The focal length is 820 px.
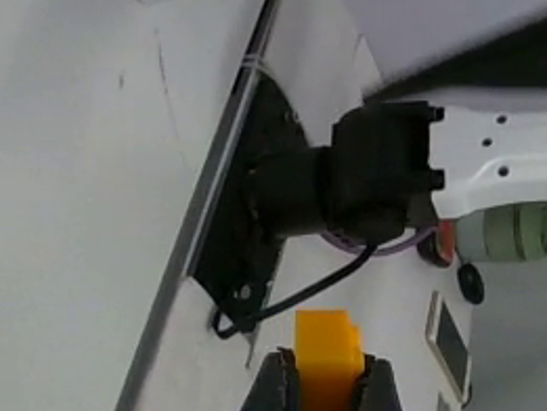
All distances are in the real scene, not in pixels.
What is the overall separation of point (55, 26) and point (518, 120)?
0.912ft

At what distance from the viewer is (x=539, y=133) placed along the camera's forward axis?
0.503m

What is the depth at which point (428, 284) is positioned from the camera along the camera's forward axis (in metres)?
0.976

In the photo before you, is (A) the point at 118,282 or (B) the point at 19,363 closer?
(B) the point at 19,363

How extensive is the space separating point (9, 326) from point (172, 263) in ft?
0.466

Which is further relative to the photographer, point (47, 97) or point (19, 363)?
point (47, 97)

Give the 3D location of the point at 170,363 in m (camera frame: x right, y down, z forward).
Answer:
(-0.062, 0.097, 0.502)

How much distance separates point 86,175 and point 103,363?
0.104 meters

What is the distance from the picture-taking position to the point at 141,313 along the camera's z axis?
492 mm

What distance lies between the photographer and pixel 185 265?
53.7 centimetres

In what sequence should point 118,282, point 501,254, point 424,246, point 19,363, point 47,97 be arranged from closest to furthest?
1. point 19,363
2. point 47,97
3. point 118,282
4. point 424,246
5. point 501,254

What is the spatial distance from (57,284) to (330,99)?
0.393m

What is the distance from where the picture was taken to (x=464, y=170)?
1.681ft

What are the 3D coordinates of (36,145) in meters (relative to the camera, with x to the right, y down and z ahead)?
(-0.119, -0.029, 0.437)

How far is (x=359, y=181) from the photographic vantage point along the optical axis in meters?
0.534

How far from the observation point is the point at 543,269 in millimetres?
1241

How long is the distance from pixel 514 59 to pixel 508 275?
112.2 cm

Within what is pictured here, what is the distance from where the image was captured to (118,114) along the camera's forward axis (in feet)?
1.640

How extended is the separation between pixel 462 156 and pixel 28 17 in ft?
0.862

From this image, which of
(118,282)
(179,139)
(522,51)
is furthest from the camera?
(179,139)

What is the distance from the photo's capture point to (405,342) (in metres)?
0.889

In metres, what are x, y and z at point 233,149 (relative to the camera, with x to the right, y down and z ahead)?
(-0.027, -0.038, 0.595)

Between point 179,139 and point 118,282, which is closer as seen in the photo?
point 118,282
